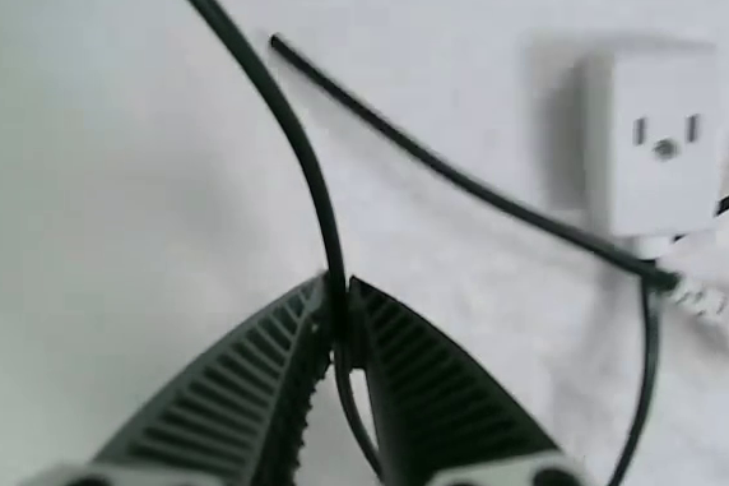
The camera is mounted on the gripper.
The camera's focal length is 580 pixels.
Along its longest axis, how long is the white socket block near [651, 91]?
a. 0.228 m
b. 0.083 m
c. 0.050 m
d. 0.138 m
c.
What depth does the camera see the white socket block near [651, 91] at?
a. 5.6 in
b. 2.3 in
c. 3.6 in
a.
